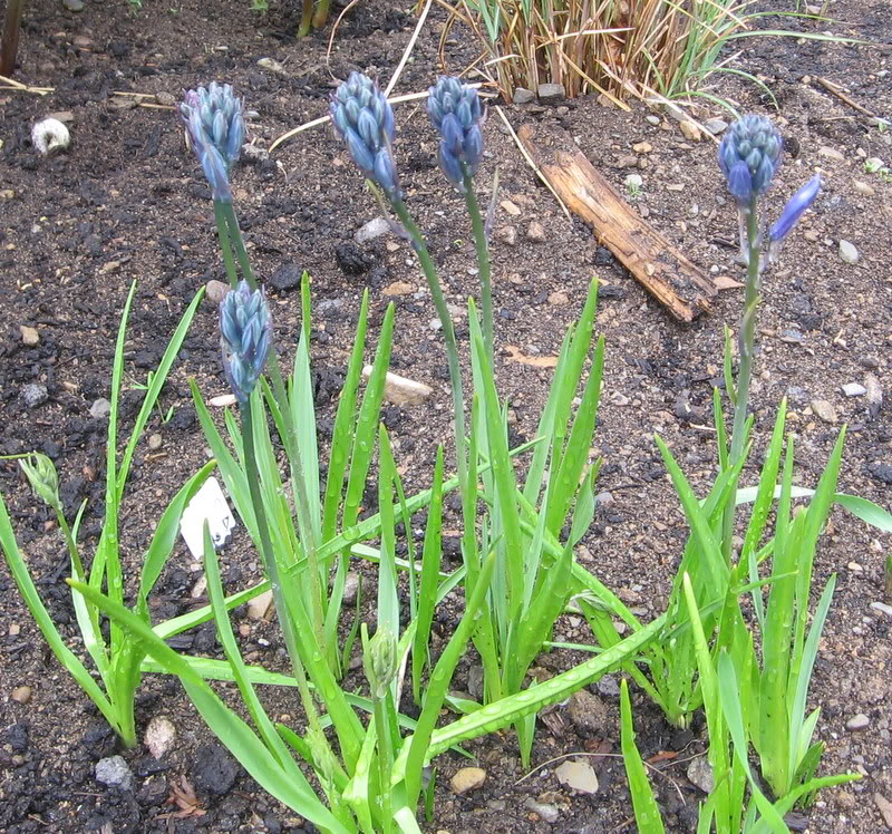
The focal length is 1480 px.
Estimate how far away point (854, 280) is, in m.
1.09
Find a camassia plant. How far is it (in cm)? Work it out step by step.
Location: (487, 440)
Opposite edges: (432, 89), (526, 758)
Span in pixels = √((526 − 432)² + (758 − 89)²) = 676 px
True span ≈ 32.1 cm
Distance = focal length × true span ÷ span in pixels = 1480 × 32.1 ÷ 676 = 70.3 cm
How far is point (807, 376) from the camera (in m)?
1.00
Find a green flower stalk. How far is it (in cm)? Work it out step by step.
Location: (376, 163)
Opposite edges: (352, 73), (473, 527)
Span in pixels = √((473 − 352)² + (527 − 73)²) = 470 px
True span ≈ 18.6 cm
Distance = focal length × true span ÷ span in pixels = 1480 × 18.6 ÷ 470 = 58.6 cm
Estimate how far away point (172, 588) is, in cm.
84.0
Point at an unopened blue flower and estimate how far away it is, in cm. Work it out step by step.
Location: (367, 129)
Opposite edges: (350, 73), (391, 199)
Span in pixels = √((391 − 350)² + (199 − 73)²) = 133 px
True span ≈ 5.2 cm
Distance = focal length × true span ÷ span in pixels = 1480 × 5.2 ÷ 133 = 57.9 cm
